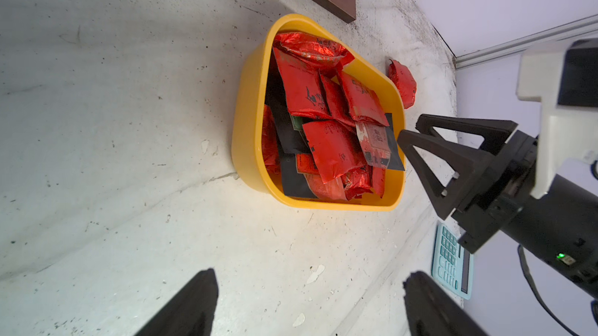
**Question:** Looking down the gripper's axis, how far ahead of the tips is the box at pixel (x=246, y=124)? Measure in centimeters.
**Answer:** Around 12.2 cm forward.

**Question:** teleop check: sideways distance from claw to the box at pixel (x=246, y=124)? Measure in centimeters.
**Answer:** I'd say 5.4 cm left.

